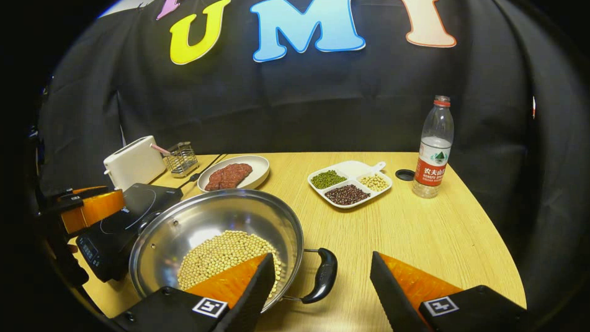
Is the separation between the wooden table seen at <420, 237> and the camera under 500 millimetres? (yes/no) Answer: yes
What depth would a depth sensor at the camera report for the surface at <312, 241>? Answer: Looks like 300 millimetres.
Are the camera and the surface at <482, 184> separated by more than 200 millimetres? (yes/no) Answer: yes
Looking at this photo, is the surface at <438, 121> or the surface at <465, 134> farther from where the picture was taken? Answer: The surface at <465, 134>, it's more distant.
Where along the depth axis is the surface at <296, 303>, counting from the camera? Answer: Looks like 194 millimetres.
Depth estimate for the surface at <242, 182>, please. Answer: 514 millimetres from the camera.
